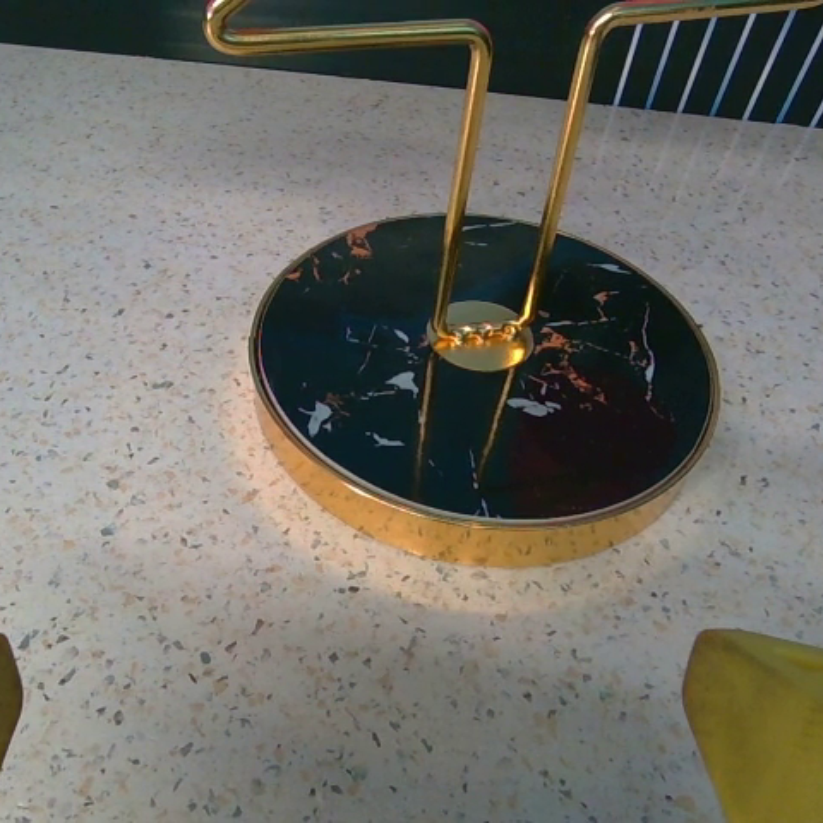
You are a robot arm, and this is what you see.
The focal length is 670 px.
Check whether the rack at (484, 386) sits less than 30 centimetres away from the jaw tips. Yes
